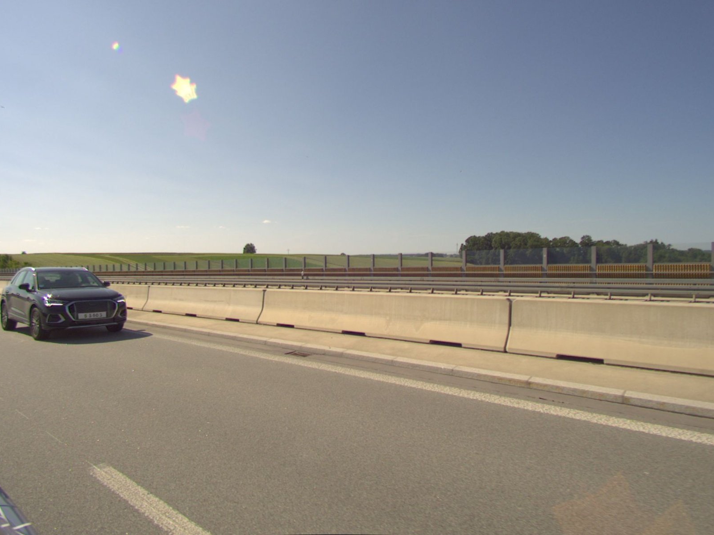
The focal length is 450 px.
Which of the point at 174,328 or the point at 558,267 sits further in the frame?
the point at 558,267

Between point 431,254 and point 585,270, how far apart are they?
7.63 meters

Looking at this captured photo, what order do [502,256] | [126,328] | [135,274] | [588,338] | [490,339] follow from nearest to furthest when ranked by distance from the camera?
[588,338]
[490,339]
[126,328]
[502,256]
[135,274]

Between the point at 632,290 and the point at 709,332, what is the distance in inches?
532

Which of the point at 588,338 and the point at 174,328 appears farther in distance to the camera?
the point at 174,328

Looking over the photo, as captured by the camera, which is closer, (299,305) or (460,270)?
(299,305)

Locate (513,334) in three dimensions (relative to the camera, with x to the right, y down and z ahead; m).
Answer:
(2.38, 0.99, 6.90)

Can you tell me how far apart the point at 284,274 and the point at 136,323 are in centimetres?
1979

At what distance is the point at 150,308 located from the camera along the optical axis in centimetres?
1410

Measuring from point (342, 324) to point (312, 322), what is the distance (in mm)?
826

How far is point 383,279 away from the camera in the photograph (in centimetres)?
2499

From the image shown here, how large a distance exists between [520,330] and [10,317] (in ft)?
42.4

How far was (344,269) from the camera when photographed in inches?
1136

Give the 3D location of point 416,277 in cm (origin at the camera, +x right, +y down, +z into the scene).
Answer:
(328, 55, 2501)

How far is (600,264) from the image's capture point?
63.6 ft

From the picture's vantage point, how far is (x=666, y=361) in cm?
561

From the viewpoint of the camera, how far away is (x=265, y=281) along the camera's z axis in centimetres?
3116

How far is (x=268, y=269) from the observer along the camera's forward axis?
110 ft

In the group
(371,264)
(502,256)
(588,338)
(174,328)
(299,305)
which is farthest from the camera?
(371,264)

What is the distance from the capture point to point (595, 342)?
6.16m

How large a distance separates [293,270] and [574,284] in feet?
60.3

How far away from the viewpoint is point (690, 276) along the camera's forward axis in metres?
17.5

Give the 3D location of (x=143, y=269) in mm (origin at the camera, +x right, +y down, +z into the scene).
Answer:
(-22373, 244, 45783)
